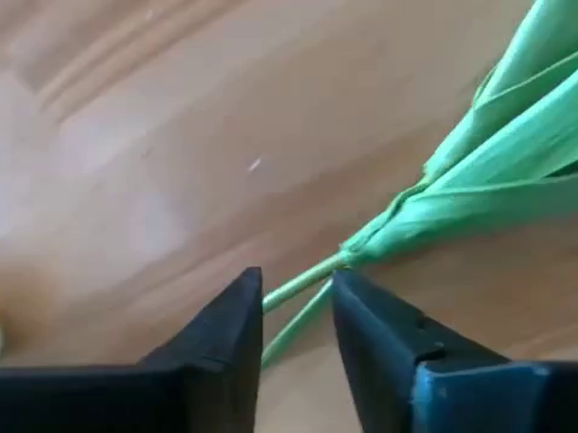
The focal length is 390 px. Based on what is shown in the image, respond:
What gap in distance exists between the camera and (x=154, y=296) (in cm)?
13.4

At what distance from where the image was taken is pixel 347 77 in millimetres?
106

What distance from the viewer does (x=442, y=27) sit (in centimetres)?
10.0

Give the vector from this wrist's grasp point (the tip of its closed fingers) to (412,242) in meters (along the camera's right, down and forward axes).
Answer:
(0.031, -0.011, 0.006)

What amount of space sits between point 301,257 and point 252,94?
0.169 ft

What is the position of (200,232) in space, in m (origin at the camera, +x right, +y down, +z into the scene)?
(-0.029, 0.005, 0.125)

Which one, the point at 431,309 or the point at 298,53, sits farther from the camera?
the point at 431,309

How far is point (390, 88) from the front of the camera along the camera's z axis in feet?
0.348

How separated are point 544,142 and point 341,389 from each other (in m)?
0.099

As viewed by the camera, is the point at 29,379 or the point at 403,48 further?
the point at 403,48

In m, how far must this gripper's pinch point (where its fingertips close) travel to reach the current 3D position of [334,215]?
0.023

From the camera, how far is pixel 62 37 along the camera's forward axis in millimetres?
109

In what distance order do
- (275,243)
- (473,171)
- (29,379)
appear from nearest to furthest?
(29,379) → (473,171) → (275,243)

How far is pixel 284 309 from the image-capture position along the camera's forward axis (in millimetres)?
131

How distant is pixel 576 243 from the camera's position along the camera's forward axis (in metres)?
0.115

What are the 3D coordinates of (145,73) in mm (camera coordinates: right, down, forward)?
(-42, -41, 110)

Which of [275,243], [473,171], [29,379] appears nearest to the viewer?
[29,379]

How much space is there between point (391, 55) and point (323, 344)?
9.2 centimetres

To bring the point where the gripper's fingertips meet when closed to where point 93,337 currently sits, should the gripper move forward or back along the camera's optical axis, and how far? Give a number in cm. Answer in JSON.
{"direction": "forward", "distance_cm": 3.3}

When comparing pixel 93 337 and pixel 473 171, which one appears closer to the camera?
pixel 473 171

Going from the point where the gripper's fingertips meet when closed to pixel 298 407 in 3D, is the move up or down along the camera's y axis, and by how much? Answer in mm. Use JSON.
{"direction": "down", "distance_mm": 51}

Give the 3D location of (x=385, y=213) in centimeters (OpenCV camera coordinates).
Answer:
(2.8, -0.1, 11.4)

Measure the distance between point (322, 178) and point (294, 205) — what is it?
0.012m

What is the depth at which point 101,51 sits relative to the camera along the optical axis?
0.359 feet

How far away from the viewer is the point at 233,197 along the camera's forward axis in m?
0.120

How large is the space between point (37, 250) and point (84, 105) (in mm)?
56

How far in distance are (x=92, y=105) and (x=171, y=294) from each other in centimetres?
6.6
